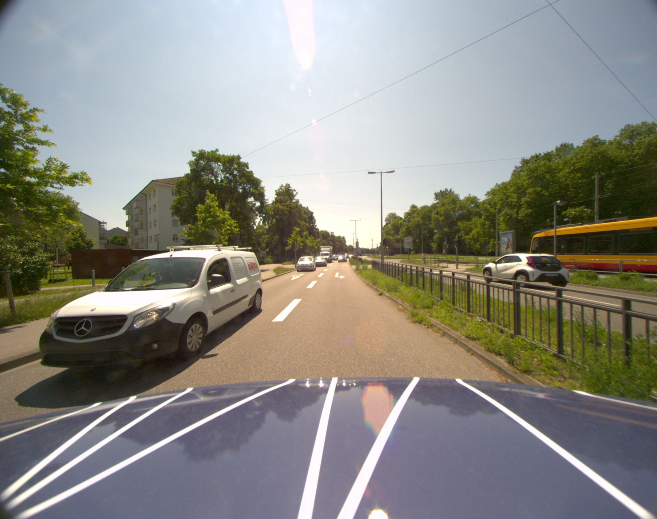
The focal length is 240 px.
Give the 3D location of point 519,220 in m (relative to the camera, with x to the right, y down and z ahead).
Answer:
(47.84, -9.72, 58.97)

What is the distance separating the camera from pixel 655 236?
14.5 metres

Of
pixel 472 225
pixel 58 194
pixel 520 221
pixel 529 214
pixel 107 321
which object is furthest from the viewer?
pixel 472 225

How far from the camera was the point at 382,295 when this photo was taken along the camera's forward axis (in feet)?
28.8

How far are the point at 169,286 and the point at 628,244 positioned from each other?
26.3 m

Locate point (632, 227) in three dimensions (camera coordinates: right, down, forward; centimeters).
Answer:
(1797, -190, 1375)

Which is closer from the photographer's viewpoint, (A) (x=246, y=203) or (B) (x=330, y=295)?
(B) (x=330, y=295)

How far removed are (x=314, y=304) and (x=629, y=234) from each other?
19526mm

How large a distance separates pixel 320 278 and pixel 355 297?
819 centimetres

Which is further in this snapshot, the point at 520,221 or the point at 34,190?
the point at 520,221

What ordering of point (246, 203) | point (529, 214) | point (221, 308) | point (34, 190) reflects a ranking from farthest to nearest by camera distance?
point (529, 214), point (246, 203), point (34, 190), point (221, 308)

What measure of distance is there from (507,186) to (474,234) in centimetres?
1429

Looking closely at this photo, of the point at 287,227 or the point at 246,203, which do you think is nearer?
the point at 246,203

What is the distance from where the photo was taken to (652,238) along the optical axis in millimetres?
14036

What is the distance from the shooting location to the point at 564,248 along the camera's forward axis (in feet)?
59.4

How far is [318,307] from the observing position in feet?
25.1

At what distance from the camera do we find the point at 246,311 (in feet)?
20.1

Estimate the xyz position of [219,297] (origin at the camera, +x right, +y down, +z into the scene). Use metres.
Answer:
(-2.12, 0.74, 4.73)

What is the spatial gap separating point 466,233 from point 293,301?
78.3m

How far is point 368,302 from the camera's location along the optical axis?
8241 millimetres

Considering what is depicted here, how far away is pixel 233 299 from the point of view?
5.28 meters

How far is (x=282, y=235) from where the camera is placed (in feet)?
161

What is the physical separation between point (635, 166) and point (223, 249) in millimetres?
64686
